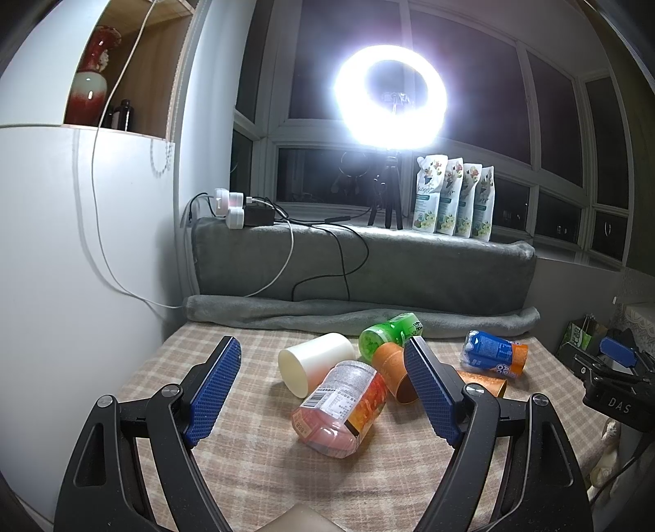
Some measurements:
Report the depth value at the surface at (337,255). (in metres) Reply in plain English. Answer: The estimated depth of the surface at (337,255) from the camera is 0.502 m.
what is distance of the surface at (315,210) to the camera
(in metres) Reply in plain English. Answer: Along the camera's viewing axis, the surface at (315,210) is 1.268 m out.
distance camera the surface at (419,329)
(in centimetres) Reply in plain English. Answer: The estimated depth of the surface at (419,329) from the camera is 43.9 cm.
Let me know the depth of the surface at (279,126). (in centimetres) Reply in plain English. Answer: The surface at (279,126) sits 110.7 cm from the camera.
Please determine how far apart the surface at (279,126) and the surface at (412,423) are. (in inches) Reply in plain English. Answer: The surface at (412,423) lies at a distance from the surface at (279,126) of about 51.1 in.
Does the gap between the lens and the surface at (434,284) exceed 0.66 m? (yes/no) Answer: no
